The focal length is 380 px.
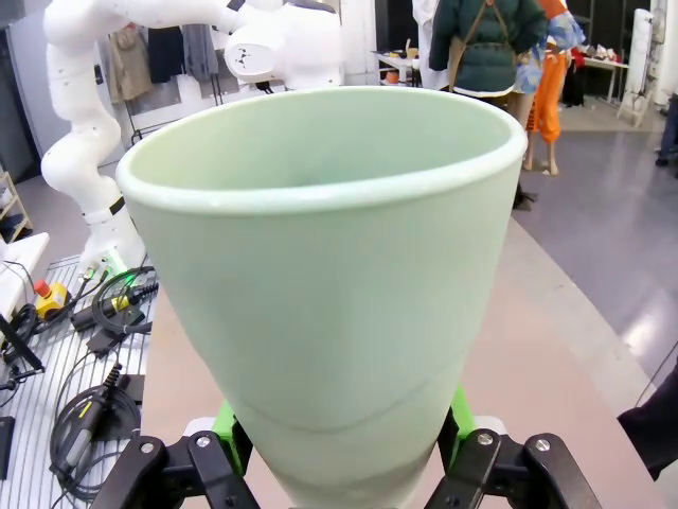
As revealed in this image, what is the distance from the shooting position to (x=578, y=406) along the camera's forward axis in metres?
0.402

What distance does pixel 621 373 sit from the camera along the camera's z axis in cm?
130.1

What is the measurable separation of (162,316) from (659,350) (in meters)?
1.980

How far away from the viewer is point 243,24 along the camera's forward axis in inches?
20.37

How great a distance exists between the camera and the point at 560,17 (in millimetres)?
1476

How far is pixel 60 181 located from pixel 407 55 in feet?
9.570

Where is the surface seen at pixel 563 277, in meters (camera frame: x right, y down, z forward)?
(1.155, 0.047, 1.775)

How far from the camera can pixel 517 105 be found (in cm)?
195.1

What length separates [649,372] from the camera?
1269 mm

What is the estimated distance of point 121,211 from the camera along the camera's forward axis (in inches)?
31.80

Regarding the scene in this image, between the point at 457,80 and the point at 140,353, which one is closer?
the point at 140,353

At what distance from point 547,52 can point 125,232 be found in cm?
260.4

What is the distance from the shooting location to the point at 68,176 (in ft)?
2.112

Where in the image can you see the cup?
[329,275]

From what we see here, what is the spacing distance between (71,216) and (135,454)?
3.403 meters

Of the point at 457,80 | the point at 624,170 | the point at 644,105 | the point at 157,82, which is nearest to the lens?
the point at 457,80

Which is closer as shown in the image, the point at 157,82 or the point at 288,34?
the point at 288,34

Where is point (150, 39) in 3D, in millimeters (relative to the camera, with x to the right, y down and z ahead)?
(-1768, -2127, 2836)
